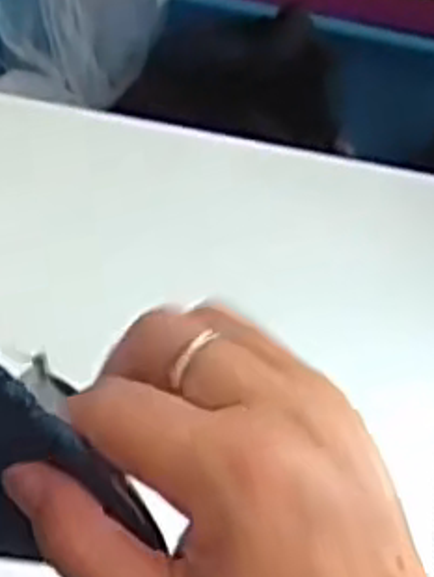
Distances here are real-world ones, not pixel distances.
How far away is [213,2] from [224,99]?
0.272 feet

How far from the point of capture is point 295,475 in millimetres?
265

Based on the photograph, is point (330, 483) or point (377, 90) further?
point (377, 90)

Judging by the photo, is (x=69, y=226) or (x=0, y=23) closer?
(x=69, y=226)

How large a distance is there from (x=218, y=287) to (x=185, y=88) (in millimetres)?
375

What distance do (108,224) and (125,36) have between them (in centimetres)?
30.5

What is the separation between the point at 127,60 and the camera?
93.5cm

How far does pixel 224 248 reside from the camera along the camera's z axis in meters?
0.650

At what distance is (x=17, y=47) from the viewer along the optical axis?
0.990 m

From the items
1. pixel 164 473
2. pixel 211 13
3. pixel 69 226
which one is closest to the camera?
pixel 164 473

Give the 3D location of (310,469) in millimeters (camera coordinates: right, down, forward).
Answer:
(23, 45, 268)

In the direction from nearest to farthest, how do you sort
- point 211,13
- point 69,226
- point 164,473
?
point 164,473
point 69,226
point 211,13

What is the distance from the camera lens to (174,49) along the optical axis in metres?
0.962

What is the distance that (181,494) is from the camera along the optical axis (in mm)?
260

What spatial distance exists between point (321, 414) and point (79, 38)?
2.048 ft

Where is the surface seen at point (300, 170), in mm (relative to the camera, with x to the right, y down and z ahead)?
(51, -72, 672)

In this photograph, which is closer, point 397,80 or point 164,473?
point 164,473

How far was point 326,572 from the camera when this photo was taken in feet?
0.863

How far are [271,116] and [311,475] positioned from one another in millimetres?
702

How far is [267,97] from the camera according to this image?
93.4 centimetres

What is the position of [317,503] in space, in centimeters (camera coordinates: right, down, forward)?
(2.4, 5.2, 26.6)

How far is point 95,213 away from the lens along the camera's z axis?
25.96 inches
